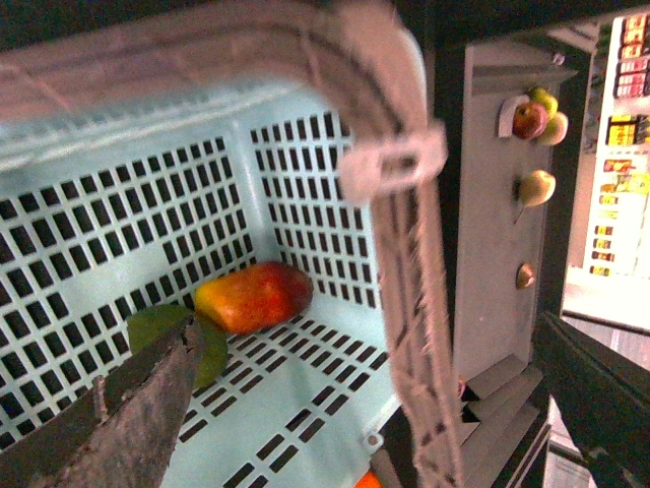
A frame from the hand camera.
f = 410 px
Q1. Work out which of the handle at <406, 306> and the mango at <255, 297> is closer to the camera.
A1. The handle is nearer.

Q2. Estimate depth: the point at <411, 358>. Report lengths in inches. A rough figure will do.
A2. 4 in or so.

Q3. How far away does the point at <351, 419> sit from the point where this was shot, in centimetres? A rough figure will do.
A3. Roughly 32 cm.

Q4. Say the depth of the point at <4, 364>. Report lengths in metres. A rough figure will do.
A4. I'd say 0.29 m.

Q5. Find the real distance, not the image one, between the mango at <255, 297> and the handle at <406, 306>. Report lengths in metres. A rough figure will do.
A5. Around 0.29 m, point to point.

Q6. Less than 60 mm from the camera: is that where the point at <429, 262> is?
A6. no

